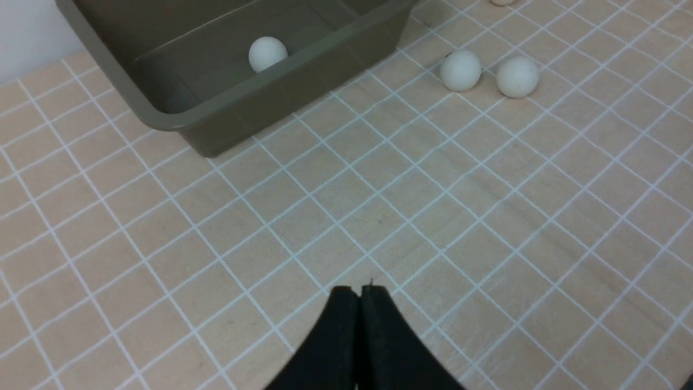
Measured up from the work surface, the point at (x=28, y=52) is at 0.6 in.
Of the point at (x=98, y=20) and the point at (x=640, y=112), the point at (x=98, y=20) is higher.
